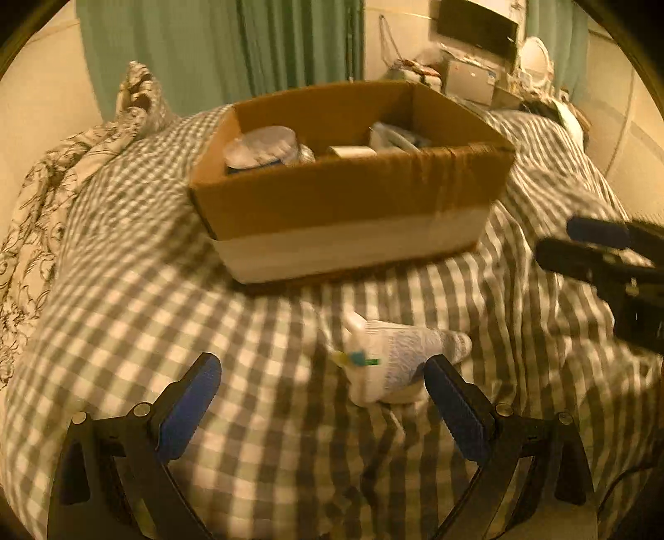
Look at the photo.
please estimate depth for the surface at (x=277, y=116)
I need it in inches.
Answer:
9.4 in
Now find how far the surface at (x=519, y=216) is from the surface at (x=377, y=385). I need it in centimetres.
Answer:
23.4 cm
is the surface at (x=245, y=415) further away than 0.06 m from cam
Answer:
yes
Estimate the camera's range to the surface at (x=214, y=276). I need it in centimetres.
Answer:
18.4 cm
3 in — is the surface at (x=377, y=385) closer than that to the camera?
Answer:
no
